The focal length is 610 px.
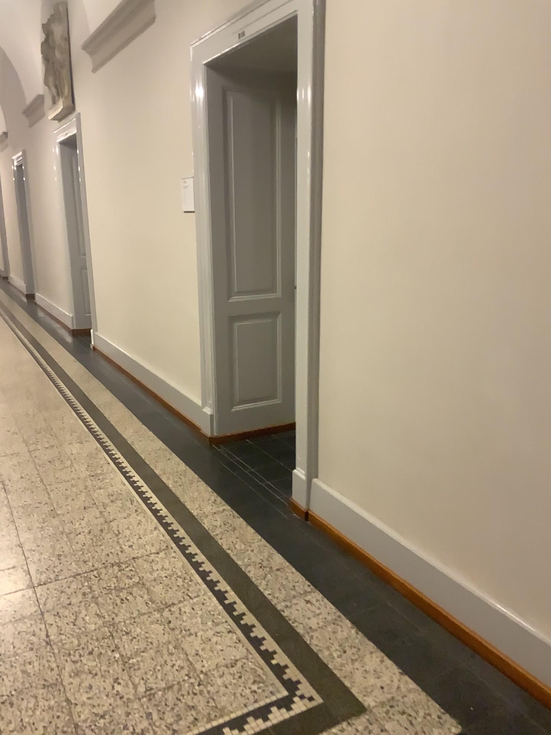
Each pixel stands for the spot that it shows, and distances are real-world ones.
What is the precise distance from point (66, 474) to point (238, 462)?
1.02 meters

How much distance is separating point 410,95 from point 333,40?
0.57m

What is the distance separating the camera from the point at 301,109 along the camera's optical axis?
2725 mm

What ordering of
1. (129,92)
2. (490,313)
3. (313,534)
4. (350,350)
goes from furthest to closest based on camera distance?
(129,92) > (313,534) > (350,350) > (490,313)

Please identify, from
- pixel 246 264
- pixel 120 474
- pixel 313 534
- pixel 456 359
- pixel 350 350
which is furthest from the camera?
pixel 246 264

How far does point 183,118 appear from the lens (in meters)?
3.89

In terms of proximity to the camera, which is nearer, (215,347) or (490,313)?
(490,313)

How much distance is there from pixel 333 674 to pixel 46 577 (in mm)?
1285

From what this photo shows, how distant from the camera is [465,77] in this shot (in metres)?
1.93

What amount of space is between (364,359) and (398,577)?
903 mm

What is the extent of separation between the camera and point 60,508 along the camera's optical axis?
3154 millimetres

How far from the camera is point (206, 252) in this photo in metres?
3.84

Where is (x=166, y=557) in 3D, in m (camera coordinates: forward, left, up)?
(2.69, 0.48, -0.88)

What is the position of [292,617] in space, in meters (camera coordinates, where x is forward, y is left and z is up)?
(2.29, -0.07, -0.97)

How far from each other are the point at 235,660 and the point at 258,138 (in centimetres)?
298

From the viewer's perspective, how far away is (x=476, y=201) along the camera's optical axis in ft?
6.38

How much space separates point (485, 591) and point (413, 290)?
1.09 m

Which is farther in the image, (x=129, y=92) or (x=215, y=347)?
(x=129, y=92)

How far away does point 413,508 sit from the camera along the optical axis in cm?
241

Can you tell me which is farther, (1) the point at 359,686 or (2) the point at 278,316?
(2) the point at 278,316

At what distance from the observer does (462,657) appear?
2.08 metres

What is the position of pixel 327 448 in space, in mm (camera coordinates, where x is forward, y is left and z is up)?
(2922, -254, -425)

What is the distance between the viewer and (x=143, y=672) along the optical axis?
2.03 metres
